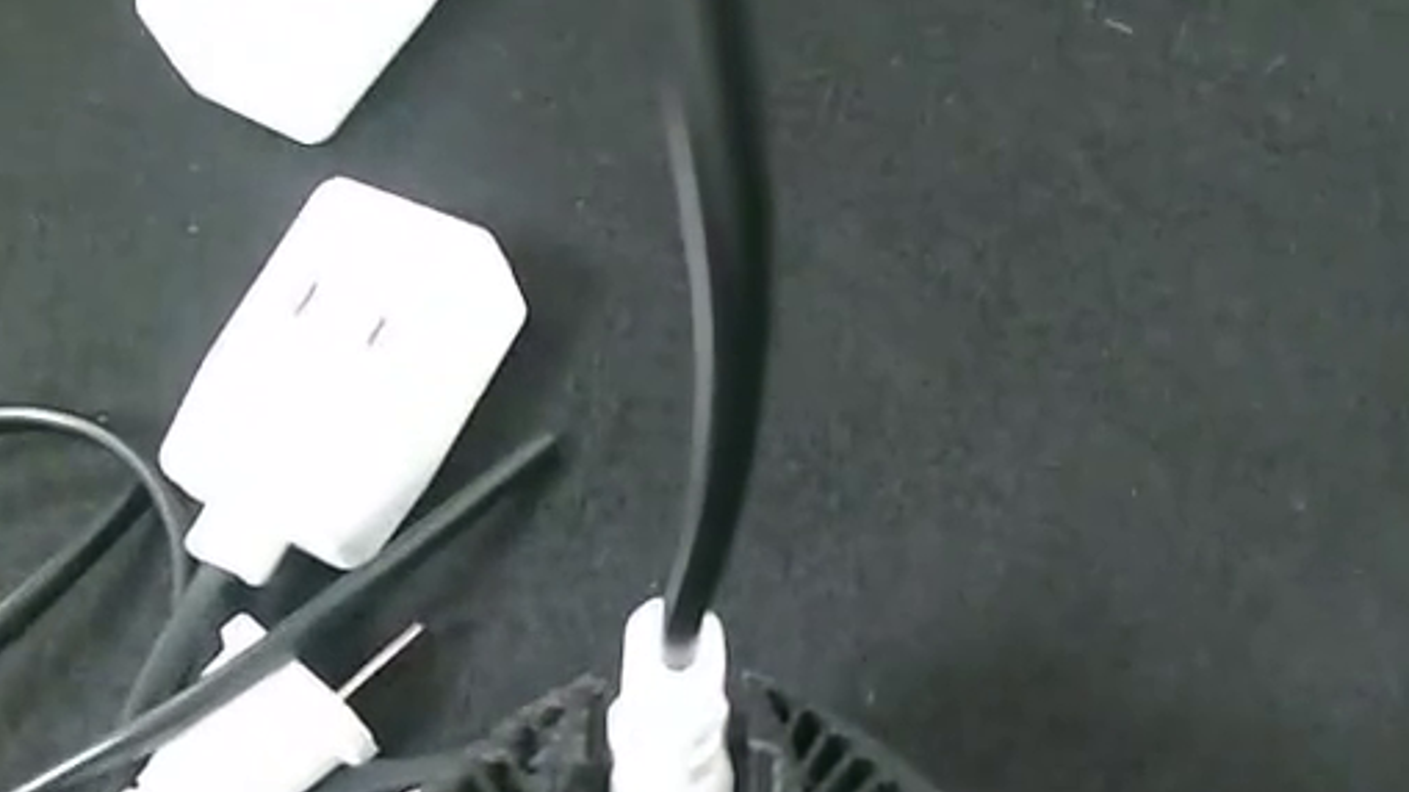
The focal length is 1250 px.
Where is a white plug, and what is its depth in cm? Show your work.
Pixel: (344, 378)
Opposite edges: (227, 569), (442, 213)
Size in pixels = sqrt((442 - 227)**2 + (569 - 213)**2) = 416 px
Physical size ~ 5.5 cm
Distance from the camera = focal length * physical size / size in pixels = 1250 * 5.5 / 416 = 16.5 cm
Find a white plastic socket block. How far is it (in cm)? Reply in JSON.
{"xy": [283, 6], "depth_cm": 18.5}
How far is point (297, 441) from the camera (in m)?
0.165
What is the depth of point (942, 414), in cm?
17.5
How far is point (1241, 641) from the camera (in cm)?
16.1
